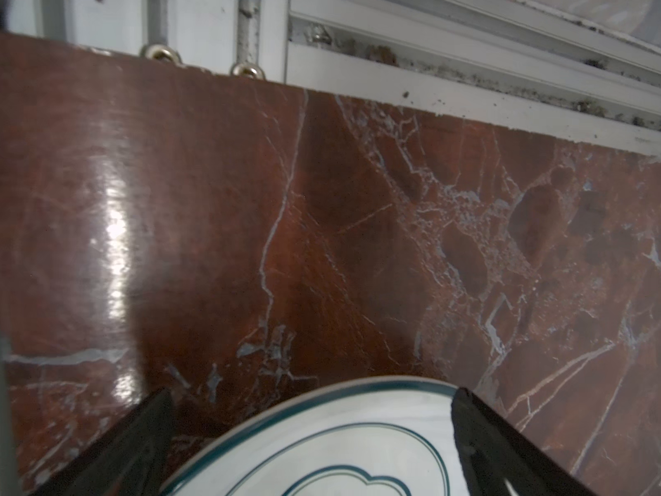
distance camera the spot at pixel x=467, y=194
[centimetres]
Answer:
12.8cm.
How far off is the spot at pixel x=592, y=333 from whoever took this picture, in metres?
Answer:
0.180m.
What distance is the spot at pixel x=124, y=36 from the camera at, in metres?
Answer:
0.082m.
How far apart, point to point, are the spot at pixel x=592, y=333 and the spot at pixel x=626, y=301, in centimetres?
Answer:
3.0cm.
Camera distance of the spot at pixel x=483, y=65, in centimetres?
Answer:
13.7cm.
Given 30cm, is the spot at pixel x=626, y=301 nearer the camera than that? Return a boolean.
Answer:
True
